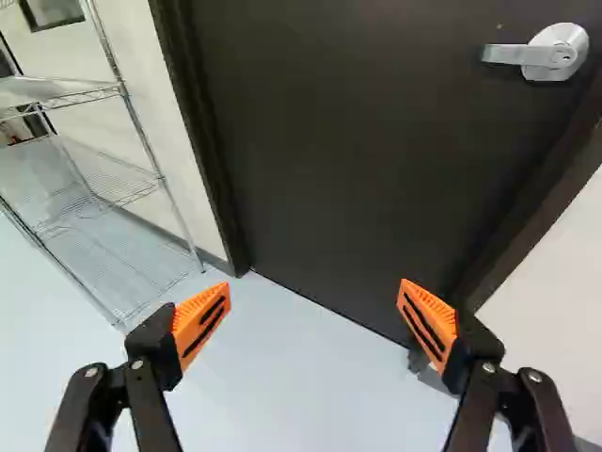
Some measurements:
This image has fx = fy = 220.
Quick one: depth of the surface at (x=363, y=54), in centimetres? Roughly 48.4 centimetres
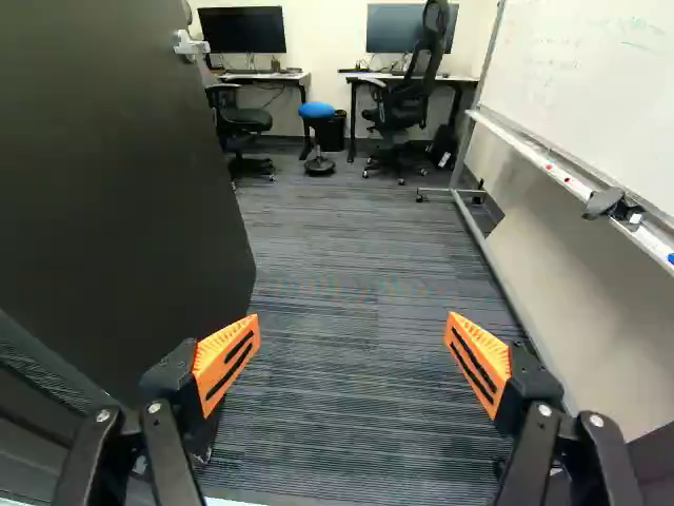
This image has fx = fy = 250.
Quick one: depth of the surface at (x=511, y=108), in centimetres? Roughly 126.6 centimetres
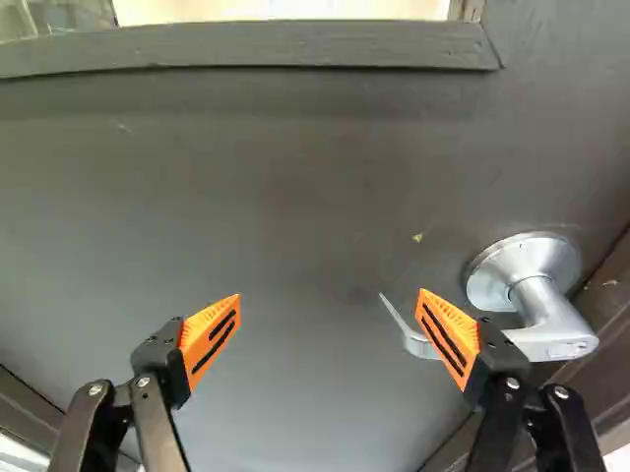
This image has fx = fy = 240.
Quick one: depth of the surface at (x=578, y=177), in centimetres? Roughly 16.1 centimetres
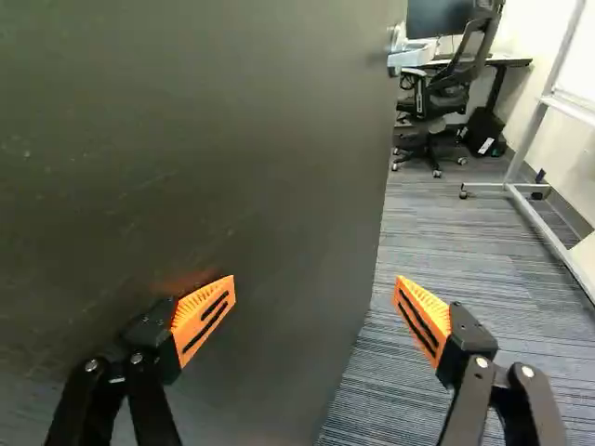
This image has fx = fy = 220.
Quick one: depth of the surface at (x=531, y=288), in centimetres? Roughly 107.3 centimetres
